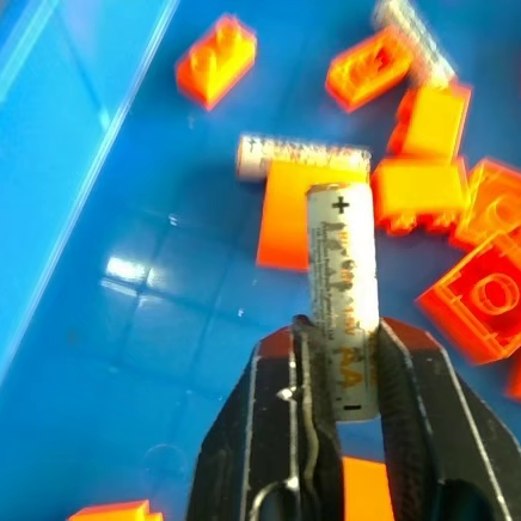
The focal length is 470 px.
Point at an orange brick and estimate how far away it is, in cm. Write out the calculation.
Pixel: (214, 65)
Opposite edges: (197, 43), (237, 80)
Size in the image = √((237 − 197)² + (80 − 43)²) = 54 px
True size ≈ 1.9 cm
Depth = focal length × true size / size in the image = 470 × 1.9 / 54 = 16.5 cm
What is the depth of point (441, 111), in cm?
17.6
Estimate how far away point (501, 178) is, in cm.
17.3
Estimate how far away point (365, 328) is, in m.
0.09
